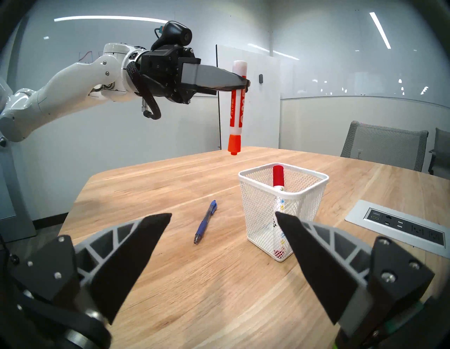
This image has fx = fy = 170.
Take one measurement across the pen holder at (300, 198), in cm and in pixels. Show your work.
Real size ≈ 13.5 cm
Opposite edges: (258, 246), (288, 164)
Size in the image = √((288 − 258)² + (246 − 164)²) = 87 px
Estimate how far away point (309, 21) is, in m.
2.079
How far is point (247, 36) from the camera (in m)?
2.364
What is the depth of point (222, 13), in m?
2.042
